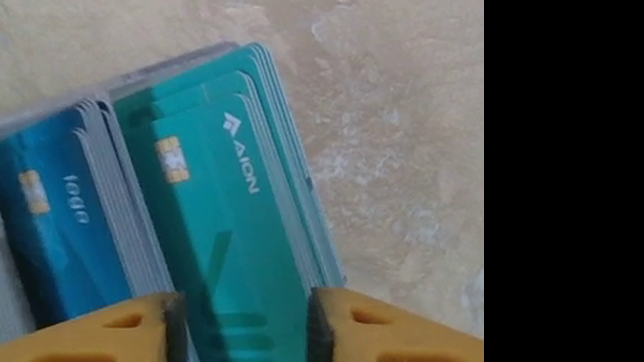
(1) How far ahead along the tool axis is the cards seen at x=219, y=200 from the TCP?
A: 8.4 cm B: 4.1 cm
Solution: B
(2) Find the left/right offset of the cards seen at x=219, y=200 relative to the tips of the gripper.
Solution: 0.7 cm left.
